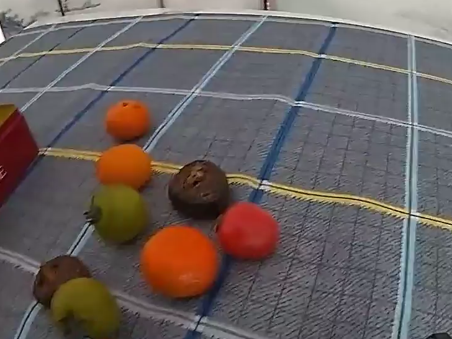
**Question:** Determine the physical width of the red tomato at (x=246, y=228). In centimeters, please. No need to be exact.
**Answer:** About 3cm.

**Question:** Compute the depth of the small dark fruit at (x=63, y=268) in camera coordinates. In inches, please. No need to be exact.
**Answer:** About 8in.

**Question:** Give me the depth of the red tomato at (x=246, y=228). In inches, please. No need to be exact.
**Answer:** About 8in.

